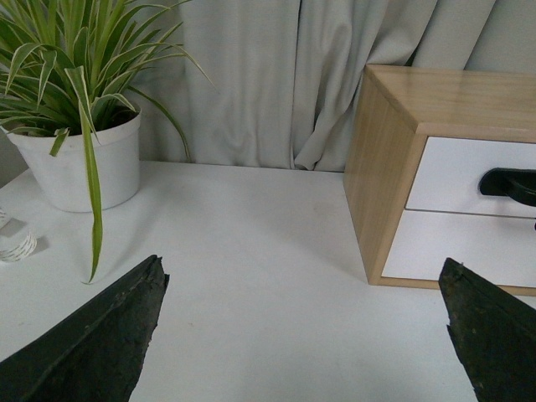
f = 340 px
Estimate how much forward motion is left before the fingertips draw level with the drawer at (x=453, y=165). Approx. 20.8 cm.
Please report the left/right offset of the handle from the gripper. 21.3 cm right.
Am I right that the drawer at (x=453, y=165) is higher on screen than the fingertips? Yes.
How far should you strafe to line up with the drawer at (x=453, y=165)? 16.3 cm right.
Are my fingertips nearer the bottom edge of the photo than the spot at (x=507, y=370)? No.
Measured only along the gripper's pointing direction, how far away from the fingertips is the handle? Approx. 19.0 cm.
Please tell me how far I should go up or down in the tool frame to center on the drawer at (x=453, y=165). 5.5 cm down.
